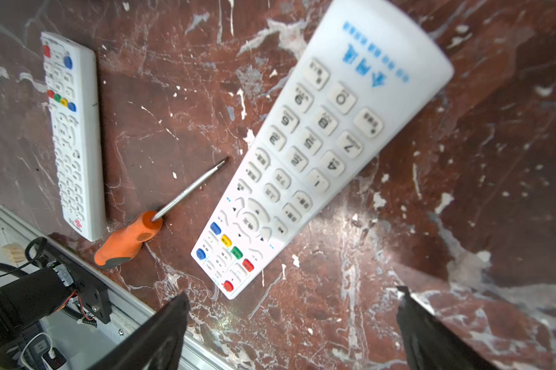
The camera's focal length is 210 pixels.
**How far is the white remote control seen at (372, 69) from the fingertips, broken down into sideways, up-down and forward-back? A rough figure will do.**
To get to the white remote control seen at (372, 69): 32 millimetres right, 89 millimetres up and 24 millimetres forward.

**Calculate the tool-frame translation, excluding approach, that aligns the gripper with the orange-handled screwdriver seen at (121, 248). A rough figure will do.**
Aligning the claw with the orange-handled screwdriver seen at (121, 248) in the tool frame takes 156 millimetres left and 49 millimetres down.

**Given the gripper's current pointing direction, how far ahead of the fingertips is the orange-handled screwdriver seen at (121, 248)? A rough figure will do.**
Around 90 millimetres to go.

